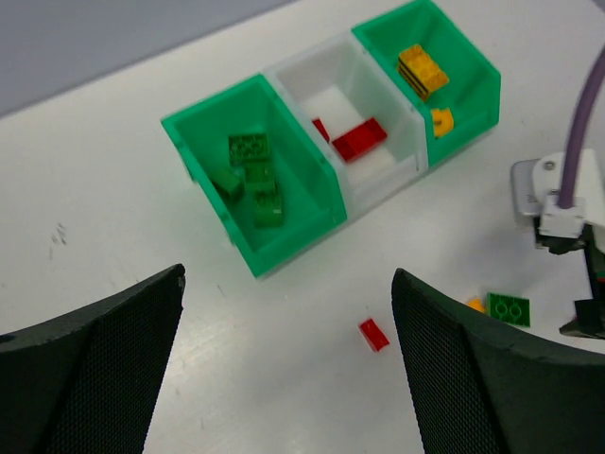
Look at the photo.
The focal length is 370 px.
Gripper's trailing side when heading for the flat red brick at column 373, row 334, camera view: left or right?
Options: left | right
left
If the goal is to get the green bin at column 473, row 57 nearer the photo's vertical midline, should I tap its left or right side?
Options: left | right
right
